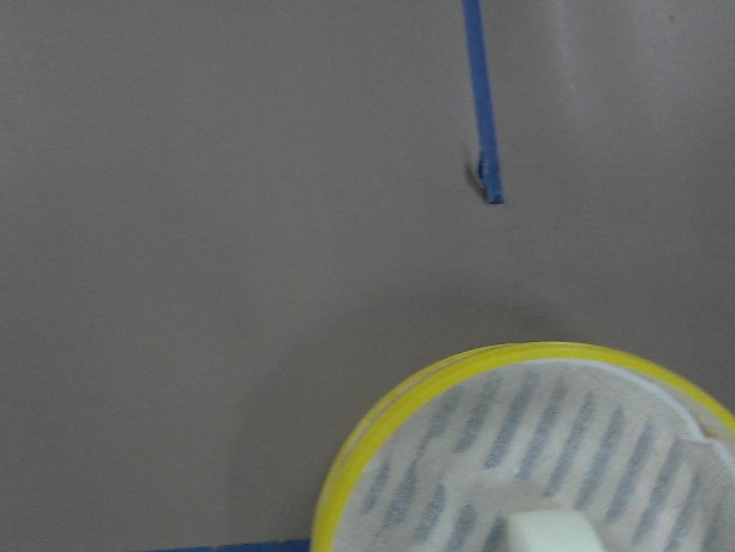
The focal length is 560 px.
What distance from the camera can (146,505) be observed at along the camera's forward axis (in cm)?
29.0

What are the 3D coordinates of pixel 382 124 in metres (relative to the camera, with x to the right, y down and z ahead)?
(0.009, -0.086, 0.322)

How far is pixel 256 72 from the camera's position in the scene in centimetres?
32.4

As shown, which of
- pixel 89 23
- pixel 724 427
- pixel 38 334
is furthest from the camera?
pixel 89 23

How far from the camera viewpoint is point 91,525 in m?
0.287

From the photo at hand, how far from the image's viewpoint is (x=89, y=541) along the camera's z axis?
28.6cm

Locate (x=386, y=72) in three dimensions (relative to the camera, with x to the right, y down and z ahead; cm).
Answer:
(1.1, -11.8, 32.6)

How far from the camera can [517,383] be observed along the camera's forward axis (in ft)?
0.888

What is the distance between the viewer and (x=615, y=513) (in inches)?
10.63

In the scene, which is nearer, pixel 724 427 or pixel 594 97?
pixel 724 427

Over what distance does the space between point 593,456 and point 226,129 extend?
25.9 centimetres

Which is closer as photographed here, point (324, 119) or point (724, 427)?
point (724, 427)

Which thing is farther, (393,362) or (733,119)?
(733,119)

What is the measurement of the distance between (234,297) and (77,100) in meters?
0.145

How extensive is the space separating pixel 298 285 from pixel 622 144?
202 mm

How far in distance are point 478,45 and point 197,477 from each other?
0.943 feet

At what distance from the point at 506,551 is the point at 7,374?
10.62 inches

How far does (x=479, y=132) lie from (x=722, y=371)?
0.188 metres

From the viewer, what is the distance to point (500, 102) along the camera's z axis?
1.071ft

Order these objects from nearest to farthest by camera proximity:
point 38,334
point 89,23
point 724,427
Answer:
point 724,427 < point 38,334 < point 89,23

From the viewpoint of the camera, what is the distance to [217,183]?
314 millimetres

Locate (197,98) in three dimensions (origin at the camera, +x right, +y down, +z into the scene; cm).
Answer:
(-9.7, -10.0, 32.0)

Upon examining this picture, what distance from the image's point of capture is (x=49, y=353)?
0.979 ft
